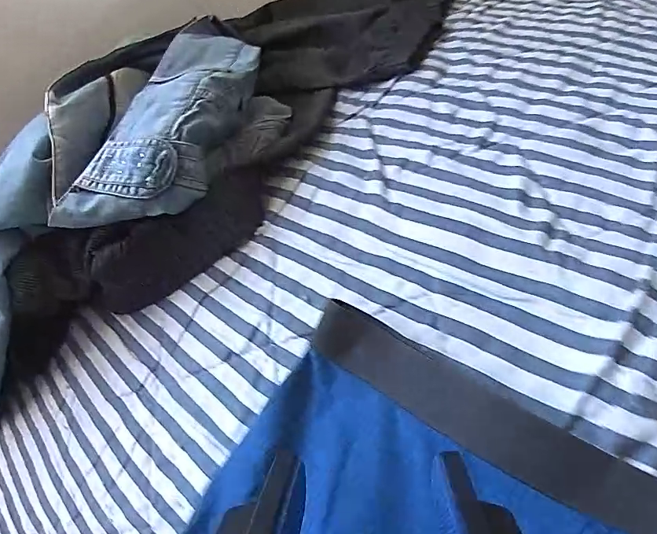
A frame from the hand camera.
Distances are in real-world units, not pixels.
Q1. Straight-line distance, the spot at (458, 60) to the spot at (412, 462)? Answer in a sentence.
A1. They're about 377 millimeters apart.

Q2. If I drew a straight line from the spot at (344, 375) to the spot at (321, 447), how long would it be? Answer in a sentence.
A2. It comes to 43 millimeters.

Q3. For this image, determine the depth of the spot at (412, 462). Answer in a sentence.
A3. It's about 218 millimeters away.

